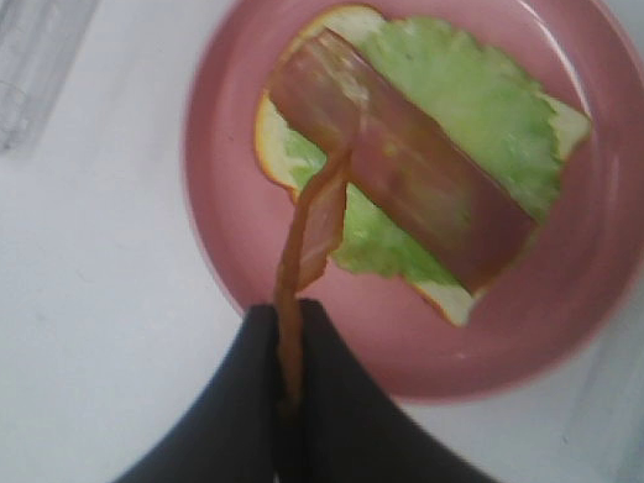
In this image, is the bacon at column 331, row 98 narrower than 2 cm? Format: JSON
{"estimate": false}

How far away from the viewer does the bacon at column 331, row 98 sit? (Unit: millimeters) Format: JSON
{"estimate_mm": 266}

